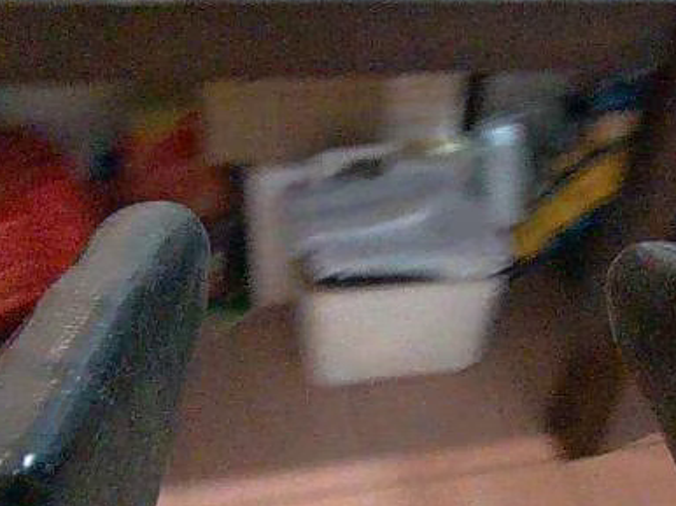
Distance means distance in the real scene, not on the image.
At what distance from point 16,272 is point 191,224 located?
765mm

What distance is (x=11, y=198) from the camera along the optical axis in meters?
0.805

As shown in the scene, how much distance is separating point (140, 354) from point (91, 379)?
0.010m

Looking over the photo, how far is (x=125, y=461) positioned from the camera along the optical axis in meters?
0.073

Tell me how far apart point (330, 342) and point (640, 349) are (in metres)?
1.000

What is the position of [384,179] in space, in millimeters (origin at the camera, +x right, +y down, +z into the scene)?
(76, -121, 1156)

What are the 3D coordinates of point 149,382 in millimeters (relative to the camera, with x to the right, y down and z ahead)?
(-20, 14, 79)

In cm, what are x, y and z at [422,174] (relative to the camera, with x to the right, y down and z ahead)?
(14.2, -13.2, 117.4)

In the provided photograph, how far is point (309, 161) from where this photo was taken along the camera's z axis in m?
1.134

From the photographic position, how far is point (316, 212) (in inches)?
42.80

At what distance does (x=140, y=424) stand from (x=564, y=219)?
113.5 centimetres

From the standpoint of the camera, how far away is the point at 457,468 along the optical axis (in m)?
1.030

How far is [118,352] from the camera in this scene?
6.9 cm

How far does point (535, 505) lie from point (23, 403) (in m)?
1.021

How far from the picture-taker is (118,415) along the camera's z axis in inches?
2.74

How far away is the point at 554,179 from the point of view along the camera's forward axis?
3.686 ft

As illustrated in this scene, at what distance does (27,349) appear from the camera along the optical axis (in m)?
0.068
